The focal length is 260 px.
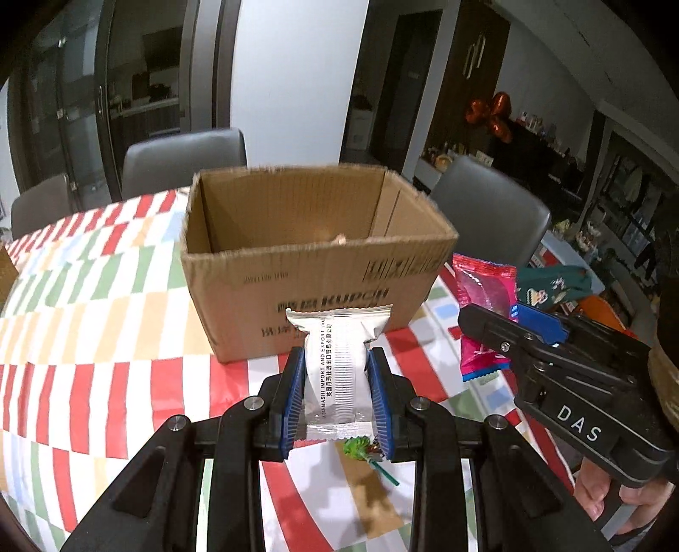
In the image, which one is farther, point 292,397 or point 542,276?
point 542,276

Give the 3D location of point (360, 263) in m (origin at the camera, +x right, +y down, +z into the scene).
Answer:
(0.019, -0.019, 0.199)

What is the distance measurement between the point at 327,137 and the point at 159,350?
4.321 feet

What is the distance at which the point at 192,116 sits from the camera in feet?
3.477

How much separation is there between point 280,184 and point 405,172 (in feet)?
8.775

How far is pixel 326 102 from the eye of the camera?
106.9cm

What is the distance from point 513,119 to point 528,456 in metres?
3.270

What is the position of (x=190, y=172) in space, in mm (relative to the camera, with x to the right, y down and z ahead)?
(-390, -312, 569)

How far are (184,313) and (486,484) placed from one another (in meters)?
0.336

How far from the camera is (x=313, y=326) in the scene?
123 millimetres

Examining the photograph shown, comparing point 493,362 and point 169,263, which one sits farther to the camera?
point 169,263

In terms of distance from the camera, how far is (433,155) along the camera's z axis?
203.0 centimetres

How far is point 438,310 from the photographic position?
1.171ft

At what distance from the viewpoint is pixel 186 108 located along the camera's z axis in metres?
1.026

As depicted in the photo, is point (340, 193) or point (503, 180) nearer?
point (340, 193)

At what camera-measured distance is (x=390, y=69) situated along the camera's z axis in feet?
7.830

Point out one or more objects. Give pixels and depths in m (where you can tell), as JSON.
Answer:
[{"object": "green-wrapped candy", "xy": [358, 448], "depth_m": 0.199}, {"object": "table", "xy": [97, 319]}, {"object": "silver snack packet", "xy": [337, 361], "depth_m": 0.112}, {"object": "open cardboard box", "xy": [314, 254], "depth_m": 0.178}]

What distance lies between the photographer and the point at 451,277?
0.413 meters
